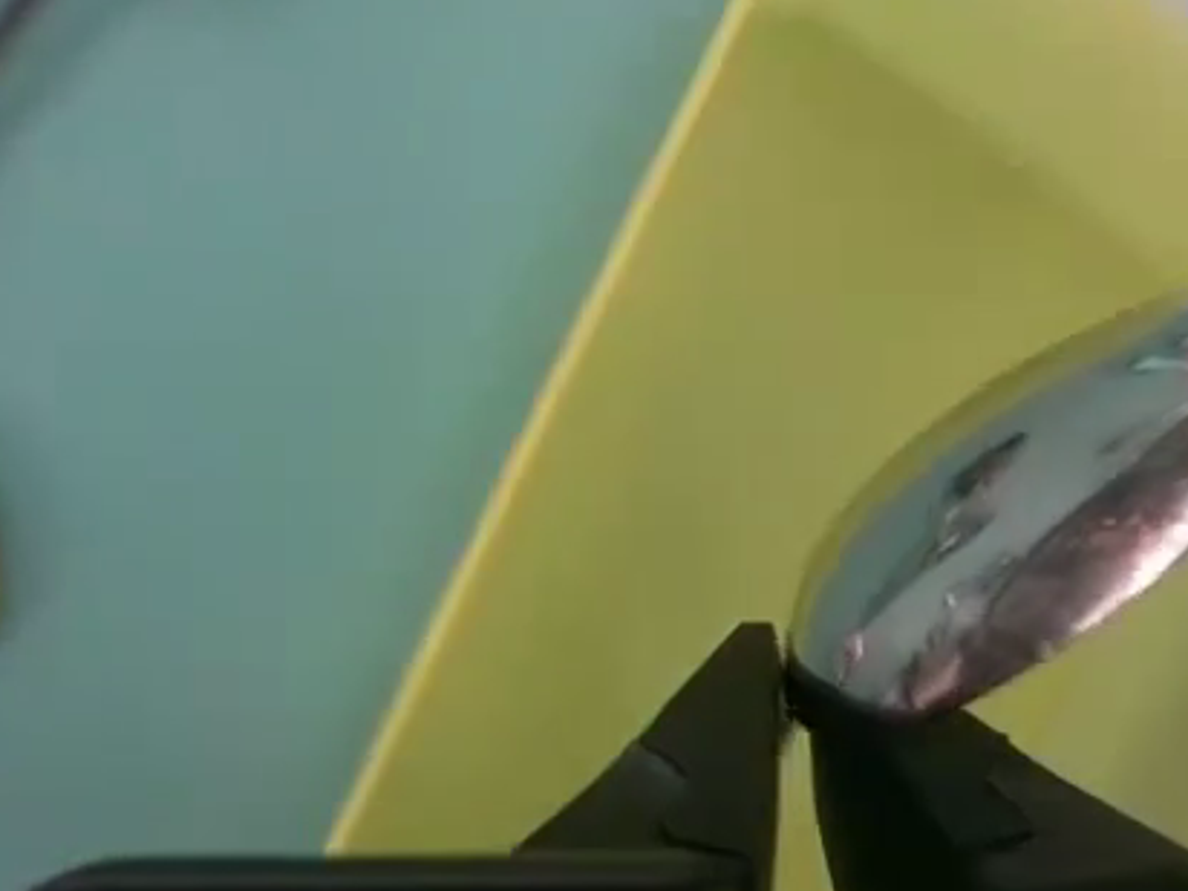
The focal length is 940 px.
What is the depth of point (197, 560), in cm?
20.2
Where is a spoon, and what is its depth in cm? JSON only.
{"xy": [1091, 491], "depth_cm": 7.3}
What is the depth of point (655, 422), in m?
0.218
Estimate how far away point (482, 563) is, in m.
0.214
